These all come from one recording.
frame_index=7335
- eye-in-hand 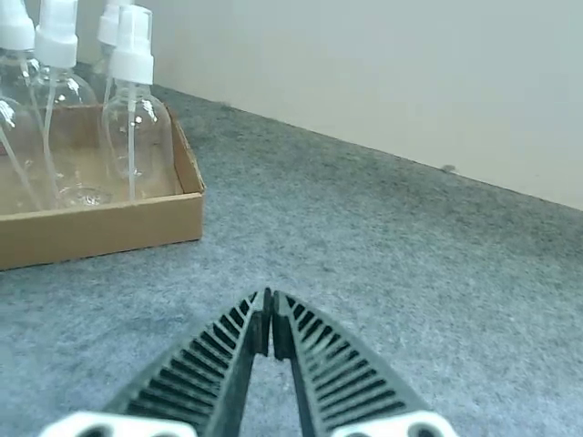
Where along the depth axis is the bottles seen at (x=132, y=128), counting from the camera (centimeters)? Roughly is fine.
25 centimeters
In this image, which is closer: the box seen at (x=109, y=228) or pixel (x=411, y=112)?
The box seen at (x=109, y=228)
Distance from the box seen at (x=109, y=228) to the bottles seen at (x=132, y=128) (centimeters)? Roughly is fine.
7 centimeters
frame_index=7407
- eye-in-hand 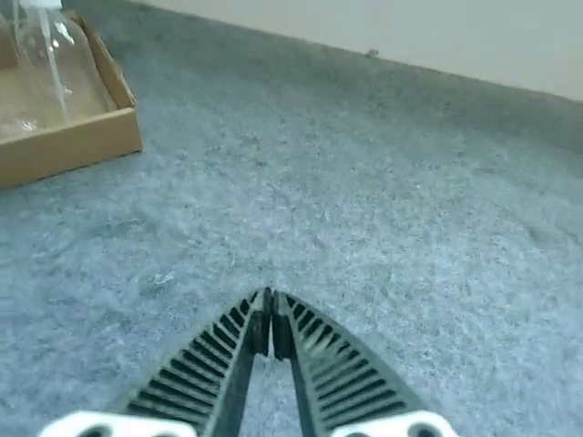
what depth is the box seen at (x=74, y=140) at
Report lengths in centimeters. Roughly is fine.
29 centimeters
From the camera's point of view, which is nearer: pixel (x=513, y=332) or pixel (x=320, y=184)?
Pixel (x=513, y=332)
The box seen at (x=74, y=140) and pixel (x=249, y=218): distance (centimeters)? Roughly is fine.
13 centimeters
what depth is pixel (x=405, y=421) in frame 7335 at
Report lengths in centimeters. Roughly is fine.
7 centimeters
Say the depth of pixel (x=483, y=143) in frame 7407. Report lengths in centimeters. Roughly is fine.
39 centimeters
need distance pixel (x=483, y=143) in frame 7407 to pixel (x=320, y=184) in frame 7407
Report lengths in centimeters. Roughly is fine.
17 centimeters
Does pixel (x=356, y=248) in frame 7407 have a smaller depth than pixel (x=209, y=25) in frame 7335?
Yes
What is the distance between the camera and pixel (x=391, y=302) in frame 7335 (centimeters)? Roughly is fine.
28 centimeters
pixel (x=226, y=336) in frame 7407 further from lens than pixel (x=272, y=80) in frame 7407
No
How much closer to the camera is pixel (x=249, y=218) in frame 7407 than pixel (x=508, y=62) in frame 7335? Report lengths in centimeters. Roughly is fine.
7 centimeters
